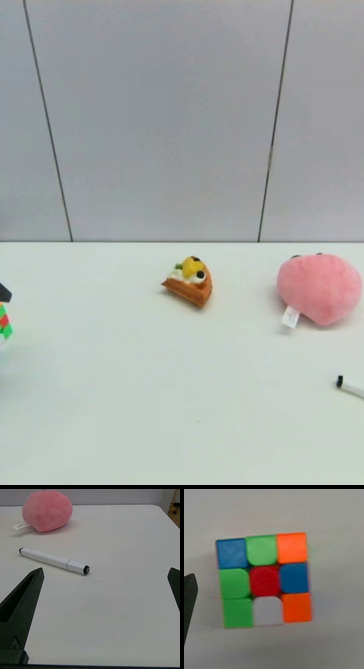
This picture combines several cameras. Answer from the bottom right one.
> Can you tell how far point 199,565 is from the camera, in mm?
228 millimeters, roughly.
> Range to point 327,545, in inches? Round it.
About 9 inches.
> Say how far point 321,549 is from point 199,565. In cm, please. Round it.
Straight line: 10 centimeters.
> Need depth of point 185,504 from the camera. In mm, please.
That's 227 millimeters.
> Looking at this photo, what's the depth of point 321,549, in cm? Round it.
That's 22 centimeters.
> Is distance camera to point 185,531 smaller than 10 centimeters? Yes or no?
No.
